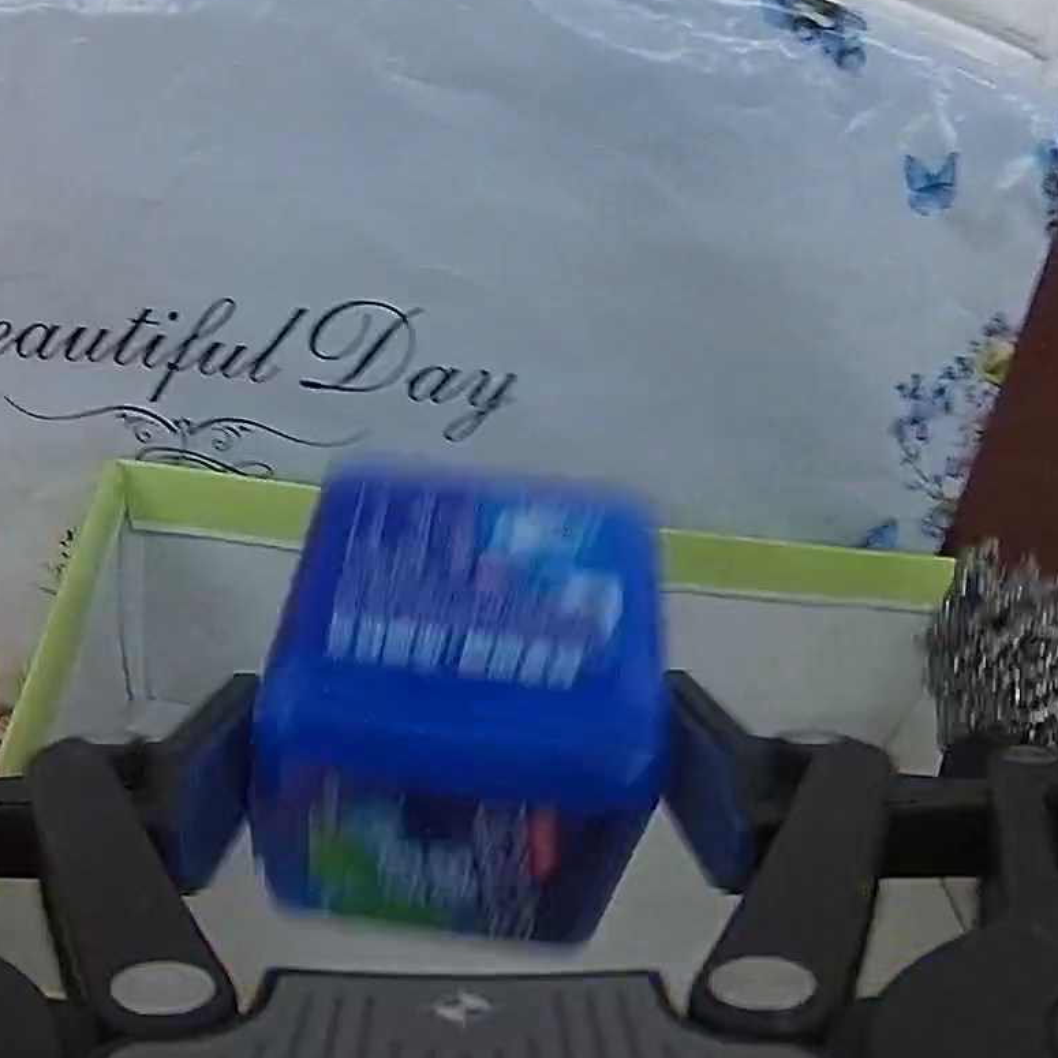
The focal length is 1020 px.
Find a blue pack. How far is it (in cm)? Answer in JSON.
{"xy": [462, 713], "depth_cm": 11.5}
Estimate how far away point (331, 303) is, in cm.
25.3
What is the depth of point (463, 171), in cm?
24.1
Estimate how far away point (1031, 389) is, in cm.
28.7
